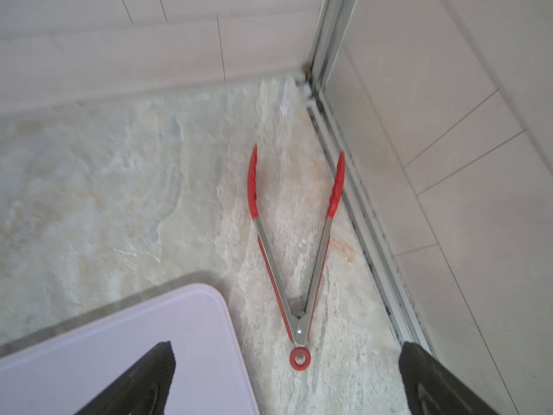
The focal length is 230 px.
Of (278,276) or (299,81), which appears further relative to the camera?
(299,81)

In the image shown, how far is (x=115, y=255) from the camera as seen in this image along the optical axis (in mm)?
270

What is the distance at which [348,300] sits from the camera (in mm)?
280

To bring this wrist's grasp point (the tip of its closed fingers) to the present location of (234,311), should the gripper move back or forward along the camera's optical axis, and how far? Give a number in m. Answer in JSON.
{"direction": "forward", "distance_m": 0.172}

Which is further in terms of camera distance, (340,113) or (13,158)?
(340,113)

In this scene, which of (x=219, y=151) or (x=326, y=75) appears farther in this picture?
(x=326, y=75)

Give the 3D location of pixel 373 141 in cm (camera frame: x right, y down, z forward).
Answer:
(14.0, -8.6, 33.6)

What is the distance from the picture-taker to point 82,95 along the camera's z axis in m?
0.336

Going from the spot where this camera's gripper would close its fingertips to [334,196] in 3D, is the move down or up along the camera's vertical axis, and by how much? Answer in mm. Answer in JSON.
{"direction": "up", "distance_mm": 68}

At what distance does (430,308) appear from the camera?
302 millimetres

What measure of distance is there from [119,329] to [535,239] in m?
0.393

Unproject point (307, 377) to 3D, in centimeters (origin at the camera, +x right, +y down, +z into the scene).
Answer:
(3.5, 17.8, 24.8)

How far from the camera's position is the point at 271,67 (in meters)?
0.396

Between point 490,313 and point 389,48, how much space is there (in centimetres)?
28.9

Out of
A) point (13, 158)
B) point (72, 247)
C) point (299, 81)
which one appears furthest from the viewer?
point (299, 81)

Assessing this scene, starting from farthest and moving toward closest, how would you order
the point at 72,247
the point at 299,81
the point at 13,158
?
the point at 299,81 > the point at 13,158 > the point at 72,247

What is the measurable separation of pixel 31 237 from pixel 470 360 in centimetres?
52.6

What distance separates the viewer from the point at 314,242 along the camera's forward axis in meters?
0.299

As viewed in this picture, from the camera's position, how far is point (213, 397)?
23.1cm

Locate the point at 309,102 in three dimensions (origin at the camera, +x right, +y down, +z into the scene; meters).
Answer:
(0.054, -0.155, 0.384)

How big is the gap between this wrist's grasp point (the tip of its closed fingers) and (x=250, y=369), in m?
0.192

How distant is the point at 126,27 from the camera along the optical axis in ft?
0.952

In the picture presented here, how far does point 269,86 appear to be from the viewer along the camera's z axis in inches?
14.57

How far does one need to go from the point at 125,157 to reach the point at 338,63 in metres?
0.330

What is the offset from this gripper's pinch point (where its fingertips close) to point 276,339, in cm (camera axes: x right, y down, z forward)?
(-0.2, 8.5, 16.7)

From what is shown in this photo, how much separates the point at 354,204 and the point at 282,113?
0.167m
